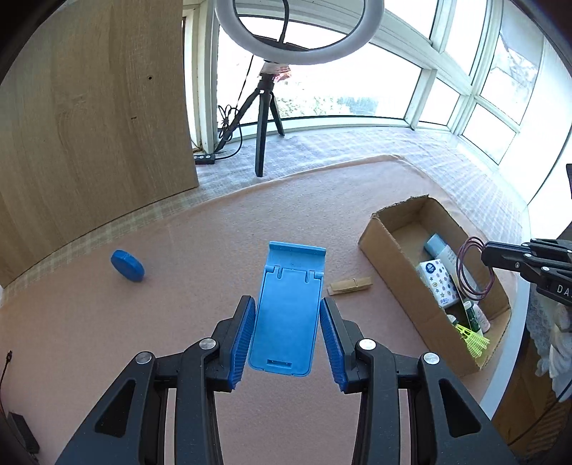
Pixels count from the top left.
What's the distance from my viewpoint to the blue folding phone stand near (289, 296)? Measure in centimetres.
12 centimetres
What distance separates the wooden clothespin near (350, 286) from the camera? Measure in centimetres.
26 centimetres
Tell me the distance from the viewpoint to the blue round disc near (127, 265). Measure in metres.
0.21 metres
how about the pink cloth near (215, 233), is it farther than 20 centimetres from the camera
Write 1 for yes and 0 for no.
1
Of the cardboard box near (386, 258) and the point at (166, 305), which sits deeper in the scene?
the cardboard box near (386, 258)
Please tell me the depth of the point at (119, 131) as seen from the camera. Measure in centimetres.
22 centimetres
